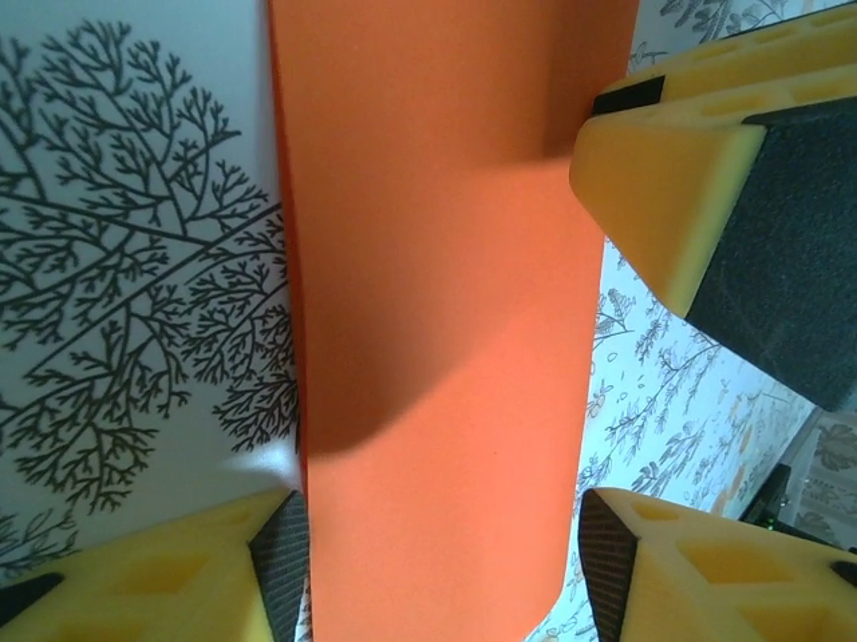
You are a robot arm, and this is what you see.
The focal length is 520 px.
How far ahead of the fingertips is the smooth strip at (442, 335), measured along the gripper's pointing direction?
=> 2.8 centimeters
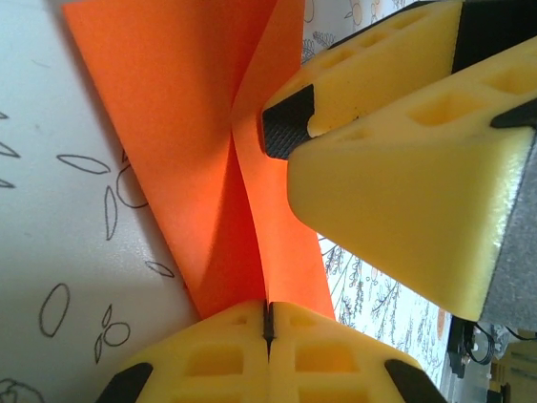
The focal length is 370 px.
How far ahead of the fingertips is the thin bright orange paper sheet at (172, 116), measured along the gripper's pointing direction?
=> 0.6 centimeters
